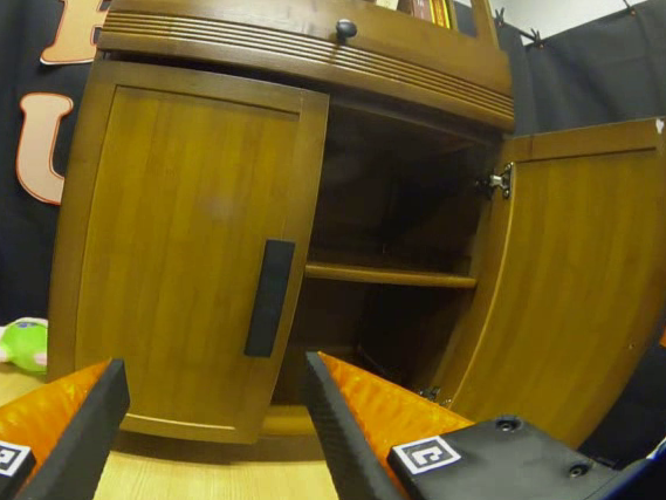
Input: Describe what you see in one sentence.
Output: A brown cabinet with its left door closed and its right door open stands in front of my black and orange gripper, with dark fabric behind it.
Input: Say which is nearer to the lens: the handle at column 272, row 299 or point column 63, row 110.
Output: The handle at column 272, row 299.
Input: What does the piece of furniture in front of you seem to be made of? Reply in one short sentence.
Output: It seems to be made of wood.
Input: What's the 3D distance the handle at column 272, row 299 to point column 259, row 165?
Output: Approximately 16.4 cm.
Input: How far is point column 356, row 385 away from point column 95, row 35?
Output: Approximately 103.4 cm.
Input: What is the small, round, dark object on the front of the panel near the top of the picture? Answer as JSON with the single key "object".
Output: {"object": "drawer knob"}
